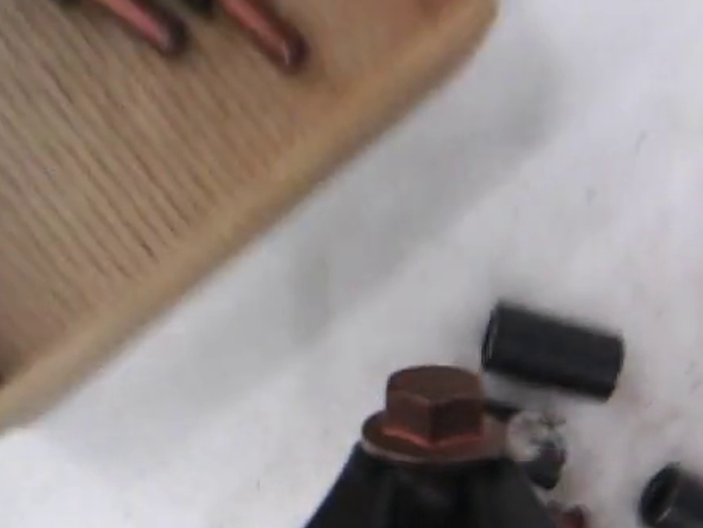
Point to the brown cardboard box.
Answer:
(303,149)

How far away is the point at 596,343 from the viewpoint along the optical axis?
22.0 cm

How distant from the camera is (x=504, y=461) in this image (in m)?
0.103

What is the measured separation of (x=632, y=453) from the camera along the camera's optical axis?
22.8cm

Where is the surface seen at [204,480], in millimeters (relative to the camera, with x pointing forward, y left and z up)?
(232, 42, -63)

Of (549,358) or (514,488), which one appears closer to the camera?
(514,488)

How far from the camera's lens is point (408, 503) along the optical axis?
101mm

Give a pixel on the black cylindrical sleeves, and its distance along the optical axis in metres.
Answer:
[552, 350], 0.218 metres

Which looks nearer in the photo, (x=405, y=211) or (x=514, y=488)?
(x=514, y=488)

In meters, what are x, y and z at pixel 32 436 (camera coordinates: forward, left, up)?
(0.235, 0.091, -0.049)

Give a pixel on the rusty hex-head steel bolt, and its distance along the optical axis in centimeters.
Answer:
(432, 409), 10.1 centimeters

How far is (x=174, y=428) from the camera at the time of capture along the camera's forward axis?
233mm

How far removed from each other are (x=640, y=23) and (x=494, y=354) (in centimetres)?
10.7

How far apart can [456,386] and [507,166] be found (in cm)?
13.7

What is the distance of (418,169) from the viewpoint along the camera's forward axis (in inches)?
9.12

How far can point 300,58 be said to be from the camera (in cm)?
23.1

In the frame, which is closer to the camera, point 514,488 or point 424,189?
point 514,488

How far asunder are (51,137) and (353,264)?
9.3cm

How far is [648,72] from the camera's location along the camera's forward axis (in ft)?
0.750

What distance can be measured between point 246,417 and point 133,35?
0.115 metres
